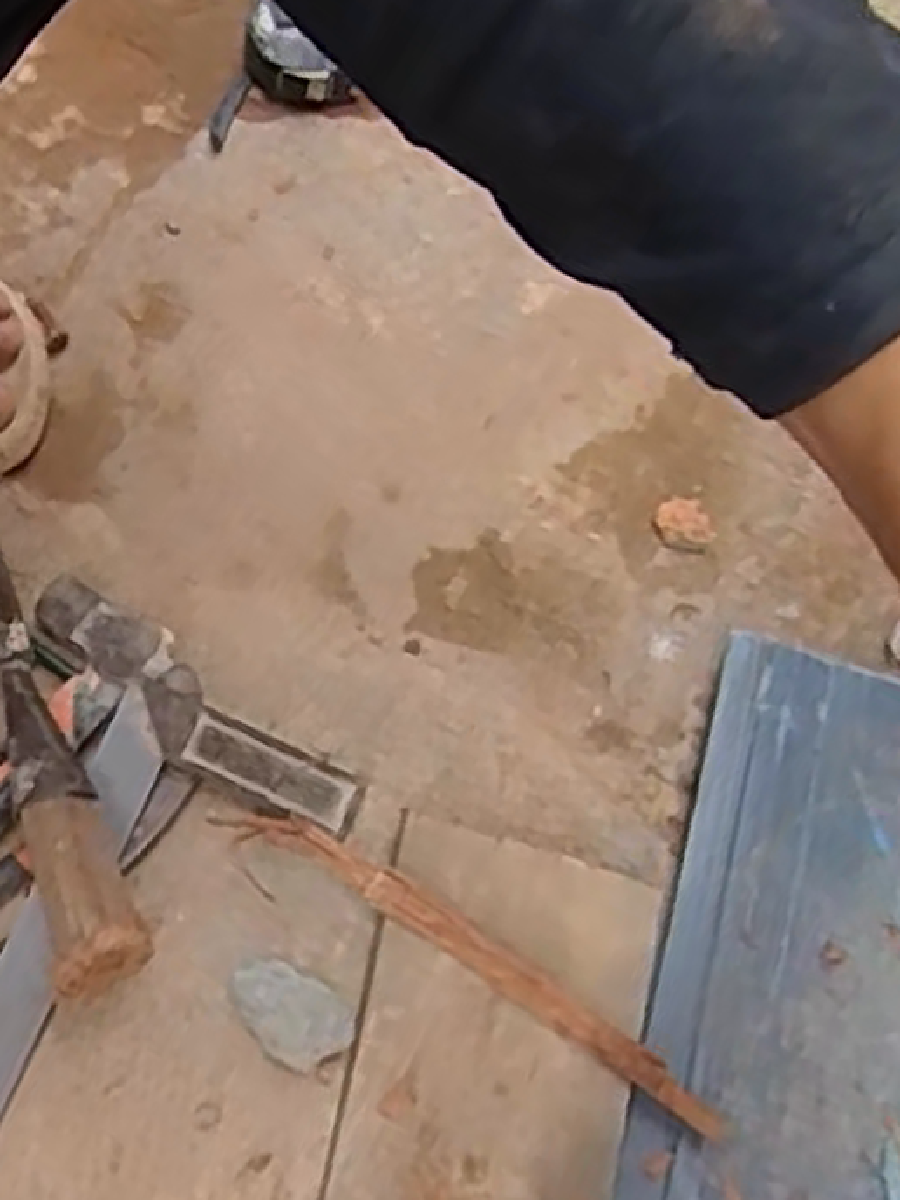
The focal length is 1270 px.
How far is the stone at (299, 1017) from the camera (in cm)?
50.5
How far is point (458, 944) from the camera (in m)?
0.502
